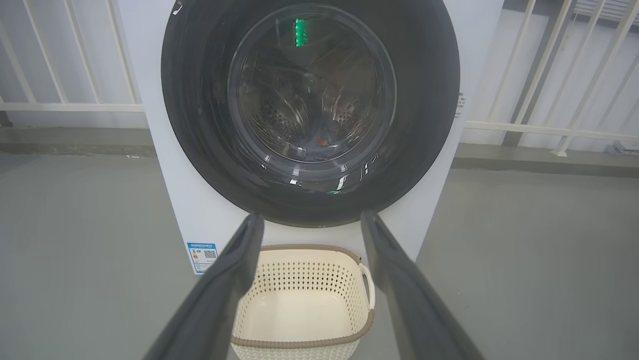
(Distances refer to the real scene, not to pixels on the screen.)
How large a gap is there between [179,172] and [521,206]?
123.8 centimetres

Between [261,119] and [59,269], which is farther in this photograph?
[59,269]

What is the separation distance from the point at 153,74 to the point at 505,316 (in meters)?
0.870

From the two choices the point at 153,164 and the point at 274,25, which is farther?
the point at 153,164

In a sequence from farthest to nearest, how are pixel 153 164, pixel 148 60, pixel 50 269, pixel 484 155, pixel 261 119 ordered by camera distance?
pixel 484 155, pixel 153 164, pixel 50 269, pixel 261 119, pixel 148 60

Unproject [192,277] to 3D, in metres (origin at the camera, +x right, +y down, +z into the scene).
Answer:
(-0.311, 0.254, 0.594)

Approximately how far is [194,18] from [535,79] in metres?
1.527

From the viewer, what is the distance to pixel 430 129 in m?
0.408

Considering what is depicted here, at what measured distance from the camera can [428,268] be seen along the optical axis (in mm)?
669

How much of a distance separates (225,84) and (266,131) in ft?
0.364

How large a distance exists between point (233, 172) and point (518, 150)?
5.290 ft

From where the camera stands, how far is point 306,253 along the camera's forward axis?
0.559 m

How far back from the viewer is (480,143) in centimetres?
143.8

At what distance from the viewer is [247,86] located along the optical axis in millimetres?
420

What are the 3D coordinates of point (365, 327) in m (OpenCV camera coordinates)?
(0.076, 0.250, 0.394)

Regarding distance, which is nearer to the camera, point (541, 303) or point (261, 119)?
point (261, 119)

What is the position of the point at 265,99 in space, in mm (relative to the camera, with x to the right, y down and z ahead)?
(-97, -138, 445)

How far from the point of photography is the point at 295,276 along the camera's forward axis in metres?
0.579

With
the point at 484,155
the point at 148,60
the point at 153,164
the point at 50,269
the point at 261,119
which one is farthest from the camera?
the point at 484,155

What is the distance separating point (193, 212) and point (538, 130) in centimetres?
166.0

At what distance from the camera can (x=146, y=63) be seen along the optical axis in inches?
14.33

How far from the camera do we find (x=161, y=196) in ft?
2.729

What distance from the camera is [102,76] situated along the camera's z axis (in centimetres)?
93.2
